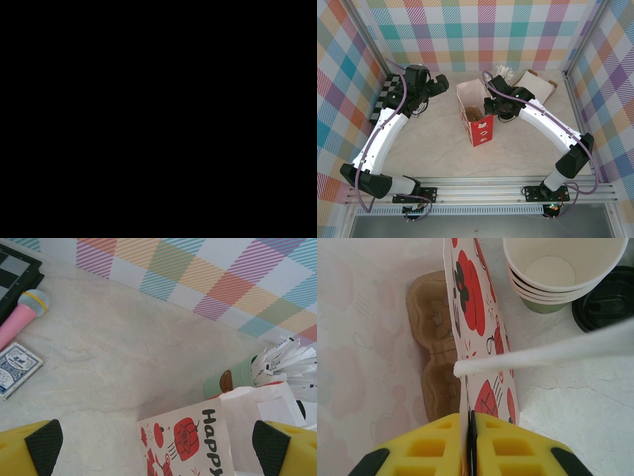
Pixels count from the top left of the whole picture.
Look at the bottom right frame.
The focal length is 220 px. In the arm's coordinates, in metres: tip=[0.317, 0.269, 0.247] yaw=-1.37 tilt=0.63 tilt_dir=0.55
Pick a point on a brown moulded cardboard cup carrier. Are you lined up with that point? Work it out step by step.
Brown moulded cardboard cup carrier: pixel (434, 334)
Spot straight below the gripper: (507, 386)
Gap right in the image ≈ -0.098 m
Gap up in the image ≈ 0.074 m
Image right, in the arm's axes = (cos(yaw), sin(yaw)) = (cos(-1.37), sin(-1.37)) = (0.199, -0.980)
Image up, in the arm's axes = (-sin(yaw), cos(yaw)) = (0.980, 0.199)
Move = gap right × image right + gap up × image up = -0.098 × (0.199, -0.980) + 0.074 × (0.980, 0.199) = (0.053, 0.111) m
Goal = tip + move = (0.317, 0.269) + (0.053, 0.111) = (0.370, 0.380) m
Length of the move = √(0.053² + 0.111²) = 0.123 m
Lined up (within 0.02 m)? 0.123 ≥ 0.02, so no
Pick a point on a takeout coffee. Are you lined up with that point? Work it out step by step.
Takeout coffee: pixel (611, 297)
Spot straight below the gripper: (507, 386)
Gap right in the image ≈ 0.132 m
Gap up in the image ≈ 0.110 m
Image right, in the arm's axes = (cos(yaw), sin(yaw)) = (cos(-1.37), sin(-1.37)) = (0.199, -0.980)
Image up, in the arm's axes = (-sin(yaw), cos(yaw)) = (0.980, 0.199)
Move = gap right × image right + gap up × image up = 0.132 × (0.199, -0.980) + 0.110 × (0.980, 0.199) = (0.134, -0.107) m
Goal = tip + move = (0.317, 0.269) + (0.134, -0.107) = (0.451, 0.162) m
Length of the move = √(0.134² + (-0.107)²) = 0.171 m
Lined up (within 0.02 m)? 0.171 ≥ 0.02, so no
